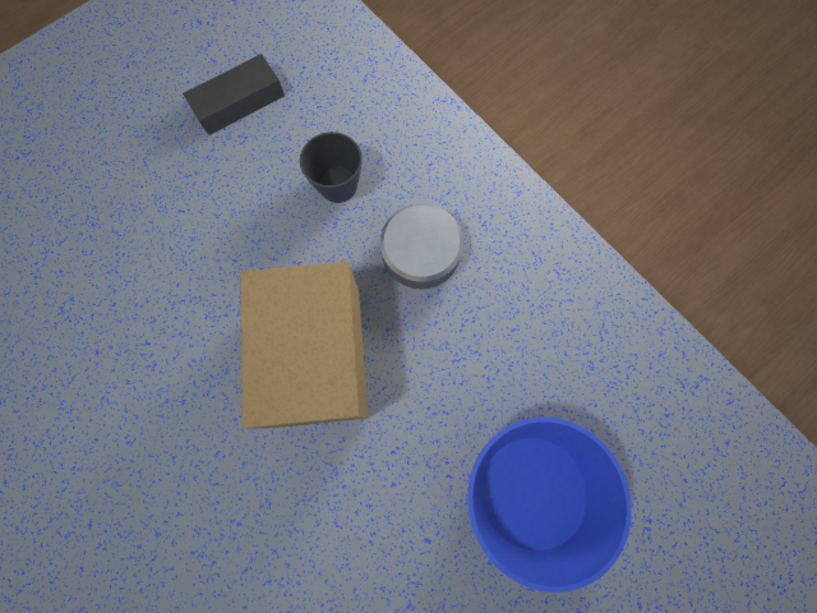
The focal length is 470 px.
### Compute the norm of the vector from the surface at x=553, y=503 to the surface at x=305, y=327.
28cm

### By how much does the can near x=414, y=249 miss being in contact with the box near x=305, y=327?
4cm

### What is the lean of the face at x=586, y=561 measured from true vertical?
15°

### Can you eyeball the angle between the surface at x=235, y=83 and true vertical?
90°

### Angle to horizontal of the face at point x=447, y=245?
0°

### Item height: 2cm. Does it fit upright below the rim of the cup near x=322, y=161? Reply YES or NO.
YES

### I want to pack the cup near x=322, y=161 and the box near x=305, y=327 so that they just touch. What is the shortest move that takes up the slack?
9cm

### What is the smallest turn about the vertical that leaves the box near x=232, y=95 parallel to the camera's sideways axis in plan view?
32°

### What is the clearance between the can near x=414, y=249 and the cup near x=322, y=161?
5cm

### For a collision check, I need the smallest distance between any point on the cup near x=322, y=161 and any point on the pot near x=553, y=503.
28cm

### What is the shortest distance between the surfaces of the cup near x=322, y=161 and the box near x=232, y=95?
11cm

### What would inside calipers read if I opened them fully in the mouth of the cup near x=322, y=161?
6cm

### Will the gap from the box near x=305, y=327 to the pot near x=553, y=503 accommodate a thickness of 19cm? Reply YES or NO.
NO

